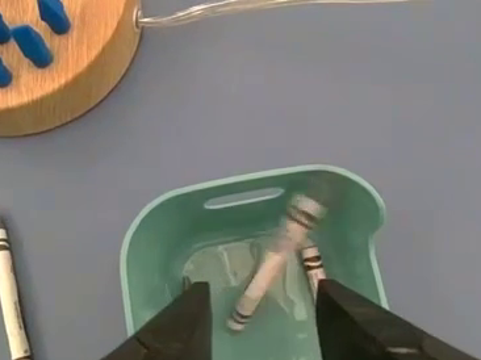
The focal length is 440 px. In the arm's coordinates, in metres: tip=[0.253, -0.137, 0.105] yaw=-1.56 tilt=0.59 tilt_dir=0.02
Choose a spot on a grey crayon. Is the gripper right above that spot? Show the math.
Grey crayon: pixel (266, 268)
Going straight down, the gripper lands at: (245, 323)
Offset right in the image ≈ 0.010 m
Offset up in the image ≈ 0.027 m
Image right, in the arm's axes = (cos(yaw), sin(yaw)) = (cos(-1.56), sin(-1.56)) = (0.011, -1.000)
Image up, in the arm's axes = (-sin(yaw), cos(yaw)) = (1.000, 0.011)
Move = offset right × image right + offset up × image up = 0.010 × (0.011, -1.000) + 0.027 × (1.000, 0.011) = (0.027, -0.010) m
Goal = tip + move = (0.253, -0.137) + (0.027, -0.010) = (0.280, -0.147) m
Distance to move = √(0.027² + (-0.010)²) = 0.029 m
Lined up (within 0.02 m)? 0.029 ≥ 0.02, so no
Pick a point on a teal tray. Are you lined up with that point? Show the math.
Teal tray: pixel (147, 227)
Going straight down, the gripper lands at: (245, 323)
Offset right in the image ≈ -0.042 m
Offset up in the image ≈ 0.036 m
Image right, in the arm's axes = (cos(yaw), sin(yaw)) = (cos(-1.56), sin(-1.56)) = (0.011, -1.000)
Image up, in the arm's axes = (-sin(yaw), cos(yaw)) = (1.000, 0.011)
Move = offset right × image right + offset up × image up = -0.042 × (0.011, -1.000) + 0.036 × (1.000, 0.011) = (0.036, 0.042) m
Goal = tip + move = (0.253, -0.137) + (0.036, 0.042) = (0.289, -0.095) m
Distance to move = √(0.036² + 0.042²) = 0.055 m
Lined up (within 0.02 m)? 0.055 ≥ 0.02, so no
